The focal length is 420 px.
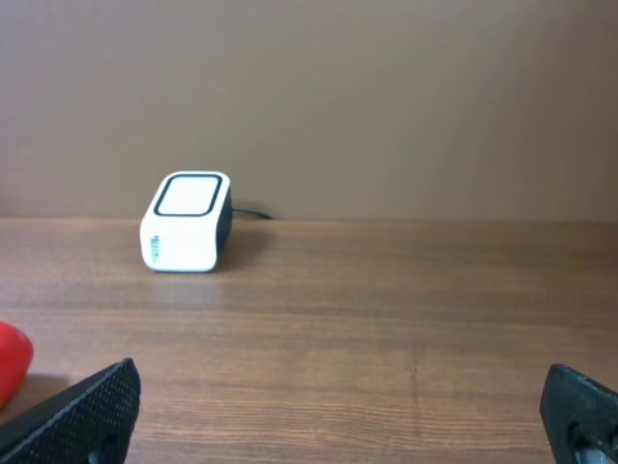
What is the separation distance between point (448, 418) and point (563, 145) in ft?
1.496

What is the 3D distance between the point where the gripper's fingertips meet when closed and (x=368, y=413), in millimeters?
242

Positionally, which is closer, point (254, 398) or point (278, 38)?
point (254, 398)

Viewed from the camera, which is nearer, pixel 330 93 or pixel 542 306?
pixel 542 306

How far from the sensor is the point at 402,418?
0.305 meters

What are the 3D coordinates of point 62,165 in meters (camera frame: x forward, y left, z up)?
(0.639, 0.360, 0.098)

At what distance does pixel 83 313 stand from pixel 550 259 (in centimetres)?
54.7

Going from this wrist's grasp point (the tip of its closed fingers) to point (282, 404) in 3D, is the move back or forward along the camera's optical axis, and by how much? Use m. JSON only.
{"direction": "forward", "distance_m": 0.228}

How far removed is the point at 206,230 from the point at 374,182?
25.6 cm

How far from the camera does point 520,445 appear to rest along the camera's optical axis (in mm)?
280

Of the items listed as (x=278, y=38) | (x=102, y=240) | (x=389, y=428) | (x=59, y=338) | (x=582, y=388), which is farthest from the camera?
(x=102, y=240)

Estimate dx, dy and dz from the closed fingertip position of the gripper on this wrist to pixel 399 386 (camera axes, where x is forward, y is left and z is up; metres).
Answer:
(0.239, -0.067, -0.090)

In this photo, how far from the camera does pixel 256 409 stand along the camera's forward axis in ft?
1.051

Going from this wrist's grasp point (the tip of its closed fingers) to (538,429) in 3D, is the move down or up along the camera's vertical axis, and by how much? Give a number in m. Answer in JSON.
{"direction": "down", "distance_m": 0.109}

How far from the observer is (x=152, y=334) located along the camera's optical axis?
1.336 feet

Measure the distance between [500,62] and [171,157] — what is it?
474mm

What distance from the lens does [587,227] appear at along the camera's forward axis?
23.48 inches

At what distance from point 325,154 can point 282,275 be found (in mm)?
200

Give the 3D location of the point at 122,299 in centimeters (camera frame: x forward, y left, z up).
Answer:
(46.2, 19.8, -7.2)

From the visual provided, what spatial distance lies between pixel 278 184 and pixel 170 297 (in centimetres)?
23.9

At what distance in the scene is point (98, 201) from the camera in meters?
0.660

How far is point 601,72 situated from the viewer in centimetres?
52.4

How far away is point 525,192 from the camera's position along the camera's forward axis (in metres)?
0.603

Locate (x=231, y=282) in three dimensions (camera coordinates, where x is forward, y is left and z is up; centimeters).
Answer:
(48.5, 8.7, -5.8)

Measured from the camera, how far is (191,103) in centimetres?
58.6

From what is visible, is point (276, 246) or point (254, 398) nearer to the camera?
point (254, 398)

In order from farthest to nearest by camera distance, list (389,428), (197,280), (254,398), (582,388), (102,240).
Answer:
(102,240), (197,280), (254,398), (389,428), (582,388)
